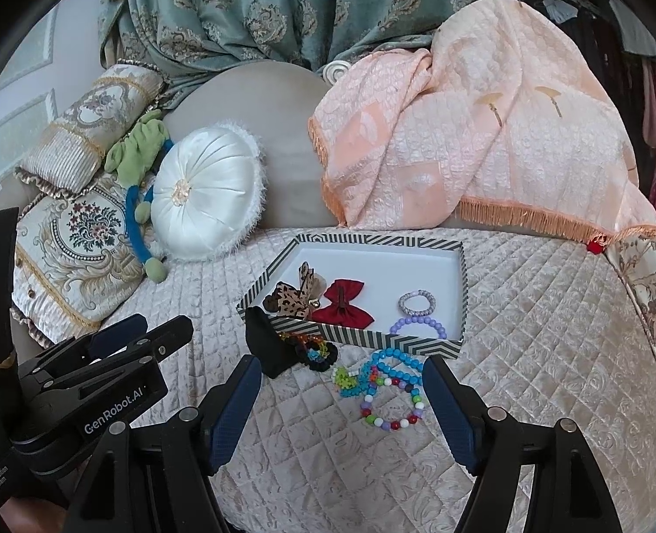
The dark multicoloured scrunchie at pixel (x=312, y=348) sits 34 centimetres from the camera.
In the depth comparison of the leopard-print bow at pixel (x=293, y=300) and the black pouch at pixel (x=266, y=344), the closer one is the black pouch.
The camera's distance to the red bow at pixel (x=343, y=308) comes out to 38 centimetres.
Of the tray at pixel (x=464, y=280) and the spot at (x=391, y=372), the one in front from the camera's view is the spot at (x=391, y=372).
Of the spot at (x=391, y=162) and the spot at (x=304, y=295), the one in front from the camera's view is the spot at (x=304, y=295).
